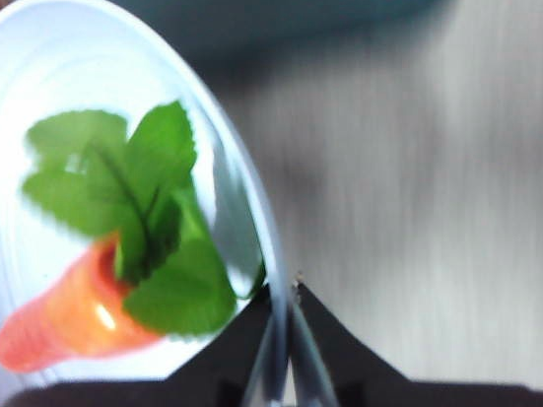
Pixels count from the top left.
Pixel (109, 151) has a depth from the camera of seventeen centimetres.
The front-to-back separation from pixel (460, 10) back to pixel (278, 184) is four centimetres.
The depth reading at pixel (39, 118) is nineteen centimetres.
